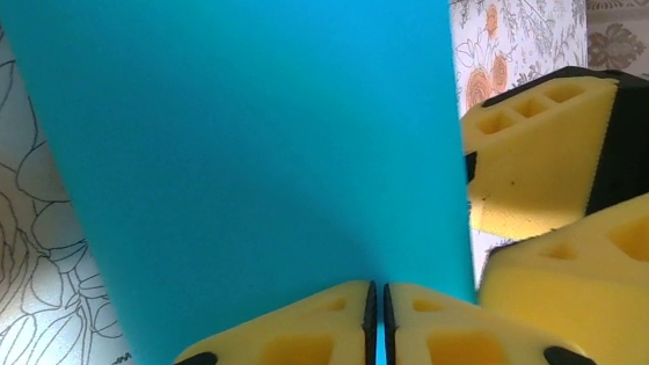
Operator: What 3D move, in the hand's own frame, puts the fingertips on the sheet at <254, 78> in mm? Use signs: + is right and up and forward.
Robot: [-23, +46, +6]
